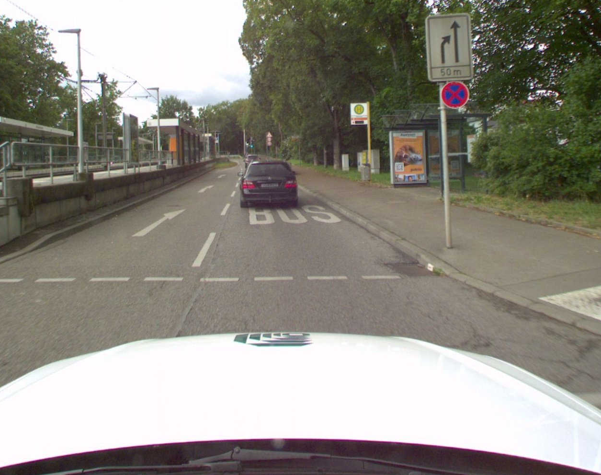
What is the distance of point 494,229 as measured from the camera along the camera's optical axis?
8.73m

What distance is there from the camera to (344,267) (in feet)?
22.4

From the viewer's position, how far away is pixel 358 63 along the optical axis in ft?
69.3

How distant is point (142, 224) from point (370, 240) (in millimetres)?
5478

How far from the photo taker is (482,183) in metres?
13.0

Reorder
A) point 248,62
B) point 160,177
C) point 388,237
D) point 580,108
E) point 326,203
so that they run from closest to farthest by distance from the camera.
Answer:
point 388,237, point 580,108, point 326,203, point 160,177, point 248,62

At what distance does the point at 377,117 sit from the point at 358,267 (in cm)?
1684

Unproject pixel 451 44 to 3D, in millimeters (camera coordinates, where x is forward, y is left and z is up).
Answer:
(13734, -4587, 5789)

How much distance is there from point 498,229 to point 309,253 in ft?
11.7

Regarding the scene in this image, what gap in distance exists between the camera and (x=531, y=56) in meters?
14.7

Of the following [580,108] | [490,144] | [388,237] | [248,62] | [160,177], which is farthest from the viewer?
[248,62]

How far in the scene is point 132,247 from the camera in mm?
8210

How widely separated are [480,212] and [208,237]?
6132 mm

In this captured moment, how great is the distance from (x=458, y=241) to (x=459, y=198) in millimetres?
5448

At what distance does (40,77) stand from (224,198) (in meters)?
43.2

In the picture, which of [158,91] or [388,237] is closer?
[388,237]

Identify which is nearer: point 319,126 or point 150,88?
point 150,88

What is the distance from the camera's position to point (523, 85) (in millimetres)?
17600

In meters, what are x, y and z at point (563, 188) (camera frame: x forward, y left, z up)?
(11.16, -6.02, 1.16)

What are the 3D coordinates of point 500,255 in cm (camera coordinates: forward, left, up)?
(693, -280, -20)

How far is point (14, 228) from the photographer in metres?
8.21

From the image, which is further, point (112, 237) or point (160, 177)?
point (160, 177)

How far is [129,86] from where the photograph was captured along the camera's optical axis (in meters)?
30.1
